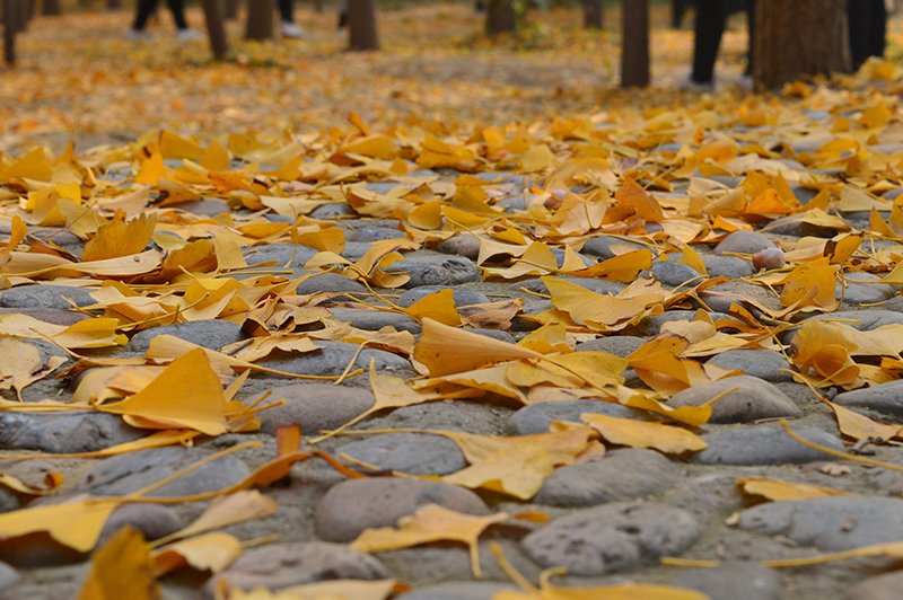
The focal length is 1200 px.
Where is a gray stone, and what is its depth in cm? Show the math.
Position in the image: (611, 538)
Edges: (525, 549), (697, 527)
Apparent span = √((697 − 525)² + (549 − 527)²) = 173 px
Real span ≈ 6.2 cm
Distance from the camera = focal length × real span ÷ apparent span = 1200 × 6.2 ÷ 173 = 43.0 cm
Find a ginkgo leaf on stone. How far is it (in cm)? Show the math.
Position in the image: (437, 531)
Edges: (351, 543), (548, 518)
Apparent span = √((548 − 351)² + (543 − 518)²) = 199 px
Real span ≈ 7.2 cm
Distance from the camera = focal length × real span ÷ apparent span = 1200 × 7.2 ÷ 199 = 43.4 cm
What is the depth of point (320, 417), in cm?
52.8
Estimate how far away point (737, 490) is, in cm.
47.8
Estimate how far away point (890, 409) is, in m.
0.543
